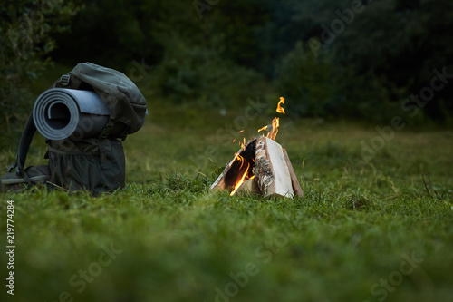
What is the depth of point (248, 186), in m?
3.866
